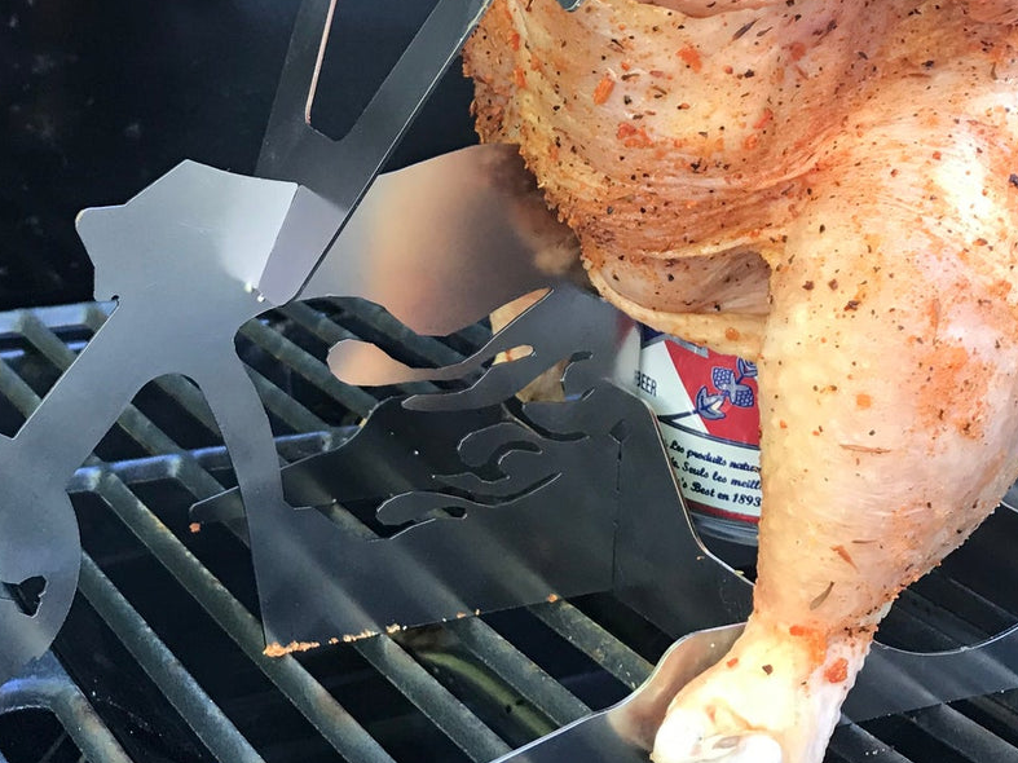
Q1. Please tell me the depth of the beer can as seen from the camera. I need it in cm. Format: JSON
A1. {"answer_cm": 66.9}

